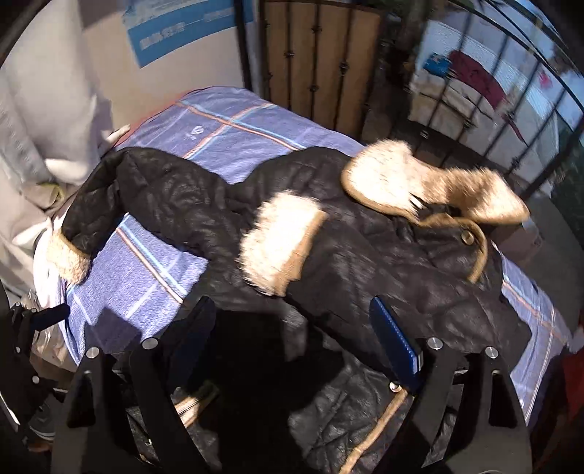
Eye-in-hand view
**Question:** Which one is closer to the lens, the black jacket at (x=383, y=263) or the spot at (x=384, y=219), in this image?
**Answer:** black jacket at (x=383, y=263)

**Question:** How far does the camera sit from the furry cuff at (x=283, y=242) (meters)? Number only.
**Answer:** 0.201

**Question:** The spot at (x=219, y=152) is how far from the camera (meters)? Number only.
**Answer:** 0.401

